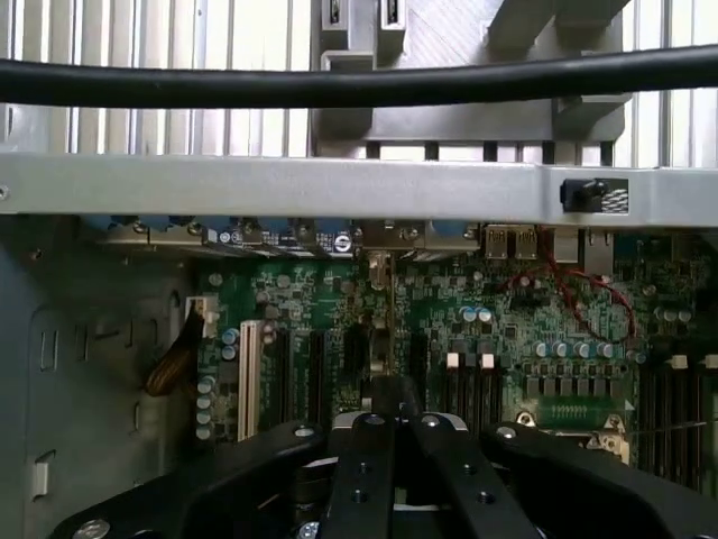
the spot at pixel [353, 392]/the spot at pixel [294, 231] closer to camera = the spot at pixel [294, 231]
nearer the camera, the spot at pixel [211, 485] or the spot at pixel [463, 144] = the spot at pixel [211, 485]
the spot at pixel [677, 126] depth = 300 millimetres
